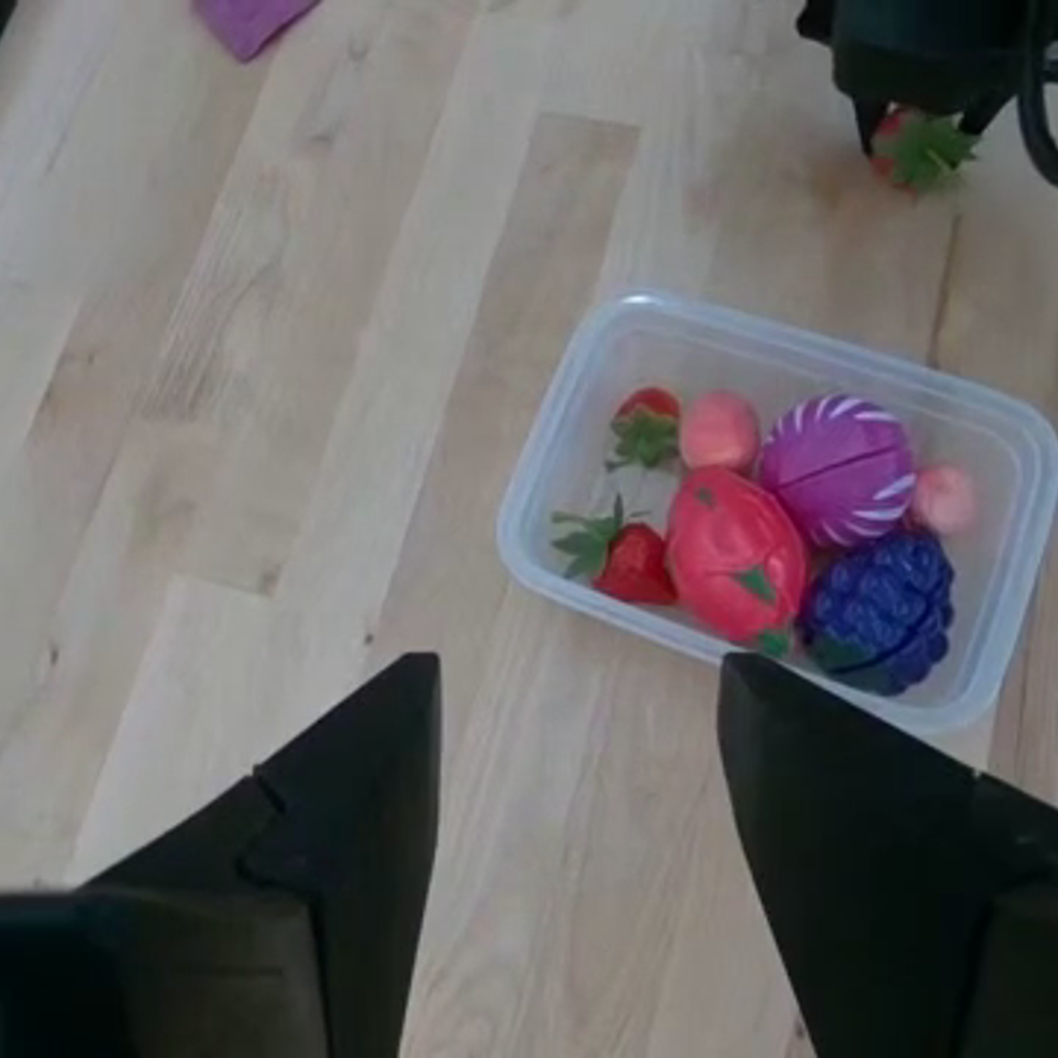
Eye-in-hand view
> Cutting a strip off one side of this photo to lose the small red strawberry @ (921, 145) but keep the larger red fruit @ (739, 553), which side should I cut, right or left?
right
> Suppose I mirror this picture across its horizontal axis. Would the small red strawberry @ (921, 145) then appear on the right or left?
right
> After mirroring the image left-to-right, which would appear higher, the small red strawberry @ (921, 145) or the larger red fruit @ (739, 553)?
the small red strawberry
